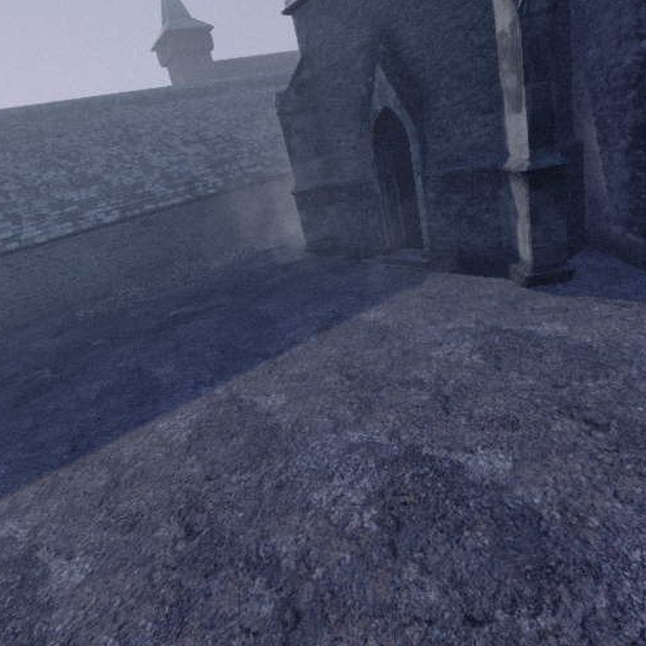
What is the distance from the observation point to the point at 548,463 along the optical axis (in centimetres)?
462

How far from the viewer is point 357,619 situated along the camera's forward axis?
3.57 meters

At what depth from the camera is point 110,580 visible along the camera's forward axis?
4.34 meters

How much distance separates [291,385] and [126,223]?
46.6 feet

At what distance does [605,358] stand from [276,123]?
2246 centimetres

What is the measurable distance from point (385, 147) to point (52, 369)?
10782 millimetres

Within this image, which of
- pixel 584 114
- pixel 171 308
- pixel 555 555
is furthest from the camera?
pixel 171 308

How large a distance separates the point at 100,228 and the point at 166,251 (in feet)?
9.57

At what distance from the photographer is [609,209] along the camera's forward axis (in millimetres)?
8959

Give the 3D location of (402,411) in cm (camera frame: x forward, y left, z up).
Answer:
(589, -107, -120)

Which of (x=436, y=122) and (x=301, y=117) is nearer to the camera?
(x=436, y=122)

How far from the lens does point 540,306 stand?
25.8 feet

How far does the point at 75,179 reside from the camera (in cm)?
1763

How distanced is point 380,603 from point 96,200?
743 inches

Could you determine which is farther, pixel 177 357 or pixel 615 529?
pixel 177 357

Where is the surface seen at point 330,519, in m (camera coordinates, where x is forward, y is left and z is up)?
(4.51, -0.06, -2.04)

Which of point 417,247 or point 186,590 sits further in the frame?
point 417,247

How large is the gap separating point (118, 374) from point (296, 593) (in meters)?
7.02

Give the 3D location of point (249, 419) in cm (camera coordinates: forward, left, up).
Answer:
(648, 116, -148)

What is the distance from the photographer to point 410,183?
11.5m

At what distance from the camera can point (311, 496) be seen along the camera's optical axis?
484 cm

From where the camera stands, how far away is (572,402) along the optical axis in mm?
5378

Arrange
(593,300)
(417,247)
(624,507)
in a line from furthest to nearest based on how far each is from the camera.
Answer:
(417,247) → (593,300) → (624,507)
